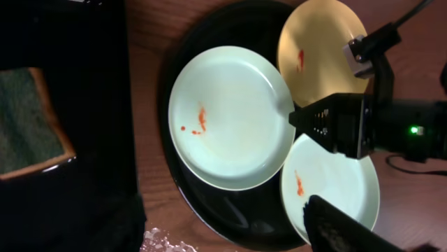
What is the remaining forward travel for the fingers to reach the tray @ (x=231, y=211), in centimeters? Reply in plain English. Approximately 14.6 cm.
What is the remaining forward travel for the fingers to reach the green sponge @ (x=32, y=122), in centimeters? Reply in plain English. Approximately 11.4 cm.
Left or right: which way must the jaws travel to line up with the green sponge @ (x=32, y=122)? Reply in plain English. Left, that's it.
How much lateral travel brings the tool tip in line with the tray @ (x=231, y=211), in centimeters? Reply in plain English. Roughly 0.7 cm to the right.
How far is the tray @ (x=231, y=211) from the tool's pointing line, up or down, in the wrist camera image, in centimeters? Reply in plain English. Estimate: 15.7 cm down.
